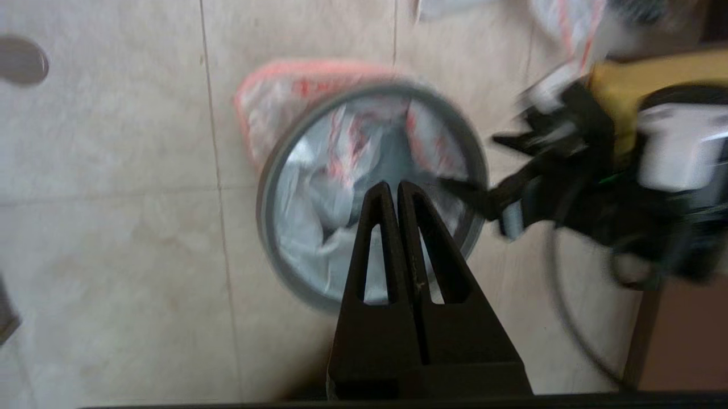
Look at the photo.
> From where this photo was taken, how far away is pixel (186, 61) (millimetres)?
543 millimetres
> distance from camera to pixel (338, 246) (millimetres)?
445 millimetres
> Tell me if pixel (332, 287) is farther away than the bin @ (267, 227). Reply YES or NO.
YES
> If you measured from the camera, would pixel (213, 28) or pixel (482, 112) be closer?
pixel (213, 28)
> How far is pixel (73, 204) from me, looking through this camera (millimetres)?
540 millimetres
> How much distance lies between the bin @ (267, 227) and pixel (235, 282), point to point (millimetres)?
348 millimetres
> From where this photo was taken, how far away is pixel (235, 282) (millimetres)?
652 millimetres
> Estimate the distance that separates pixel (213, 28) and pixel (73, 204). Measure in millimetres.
335 millimetres
